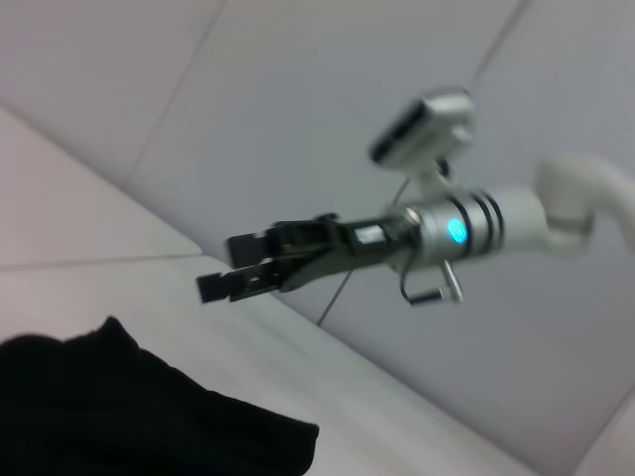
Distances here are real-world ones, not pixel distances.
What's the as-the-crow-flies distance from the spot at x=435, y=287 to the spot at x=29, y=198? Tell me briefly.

Close to 499 mm.

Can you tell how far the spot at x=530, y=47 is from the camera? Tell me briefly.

743 mm, roughly.

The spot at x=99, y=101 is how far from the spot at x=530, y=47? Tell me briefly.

They're about 597 mm apart.

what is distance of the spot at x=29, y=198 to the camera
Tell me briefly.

Its depth is about 689 mm.

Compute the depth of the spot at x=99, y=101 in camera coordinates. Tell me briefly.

Somewhere near 894 mm.

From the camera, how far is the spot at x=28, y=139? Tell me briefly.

886 mm.

